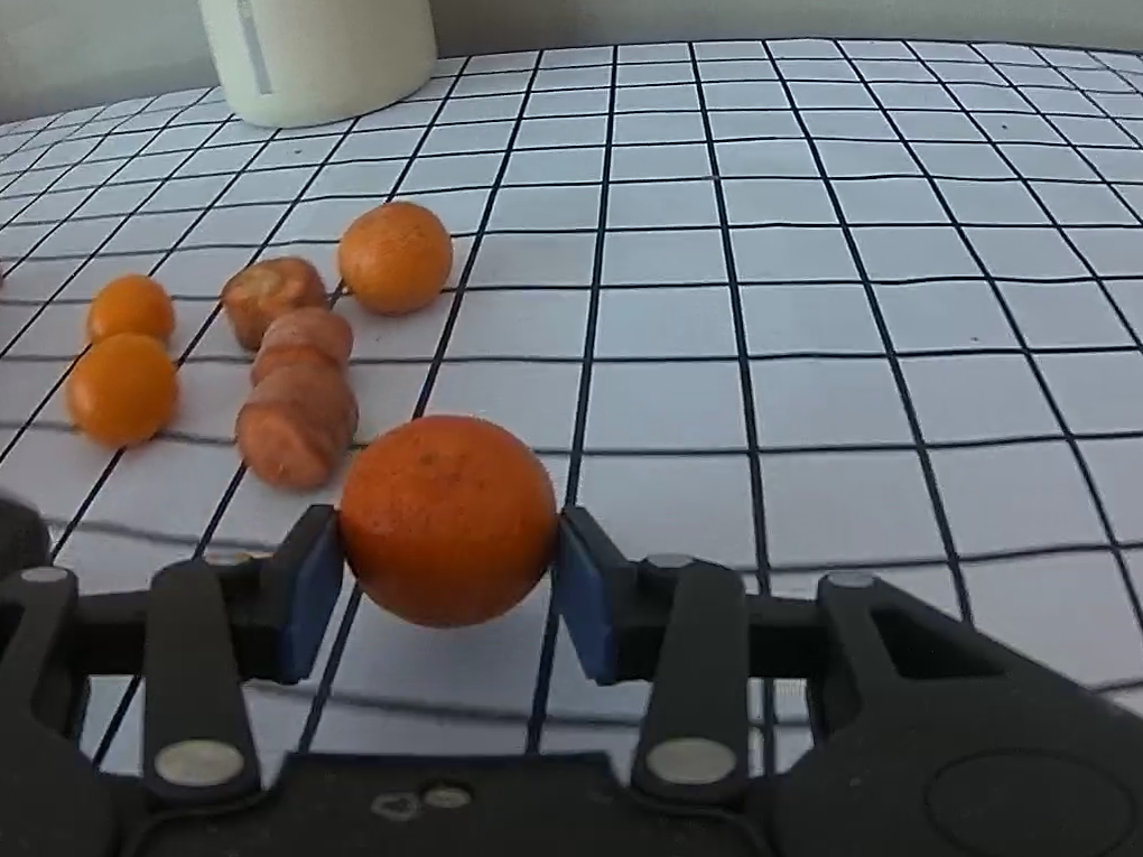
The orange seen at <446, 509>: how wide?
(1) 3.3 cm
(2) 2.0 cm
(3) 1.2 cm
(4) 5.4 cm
(1) 3.3 cm

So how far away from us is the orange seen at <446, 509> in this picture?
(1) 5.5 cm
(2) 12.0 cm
(2) 12.0 cm

